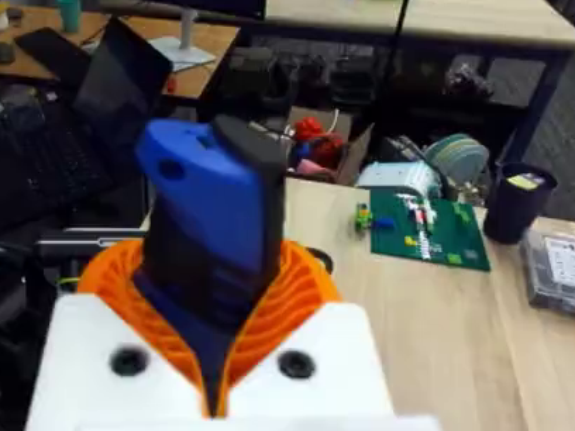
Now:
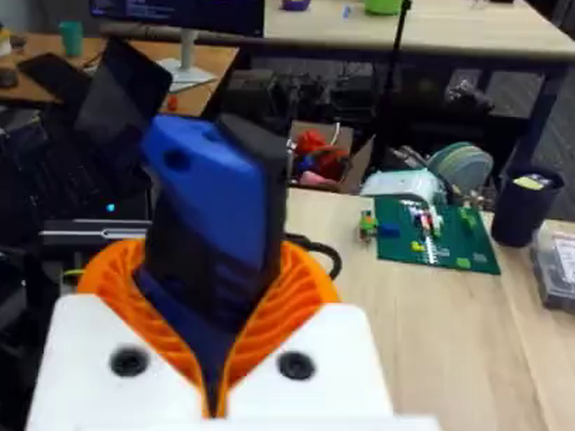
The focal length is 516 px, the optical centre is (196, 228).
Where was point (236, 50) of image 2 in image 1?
[236, 30]
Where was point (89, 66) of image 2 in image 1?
[88, 43]
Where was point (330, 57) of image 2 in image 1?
[331, 38]
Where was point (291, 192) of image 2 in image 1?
[288, 186]
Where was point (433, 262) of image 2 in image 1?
[425, 257]
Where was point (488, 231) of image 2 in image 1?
[480, 228]
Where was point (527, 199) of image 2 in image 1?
[520, 198]
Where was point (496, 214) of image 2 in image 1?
[489, 211]
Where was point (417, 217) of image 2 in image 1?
[412, 212]
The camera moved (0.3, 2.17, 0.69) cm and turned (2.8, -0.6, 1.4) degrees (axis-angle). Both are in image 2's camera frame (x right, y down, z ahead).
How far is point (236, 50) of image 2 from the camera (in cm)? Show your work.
In image 1: (236, 30)
Lens distortion: small
With the camera's turn undone = (236, 30) rotated by (-2.8, 0.6, -1.4) degrees = (236, 57)
Disparity in y = 57 - 50 = 7 px, too small to triangulate
Depth ≈ 193.4 cm
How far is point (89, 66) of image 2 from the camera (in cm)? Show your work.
In image 1: (88, 43)
Lens distortion: small
With the camera's turn undone = (88, 43) rotated by (-2.8, 0.6, -1.4) degrees = (91, 74)
Disparity in y = 74 - 66 = 8 px, too small to triangulate
Depth ≈ 174.9 cm
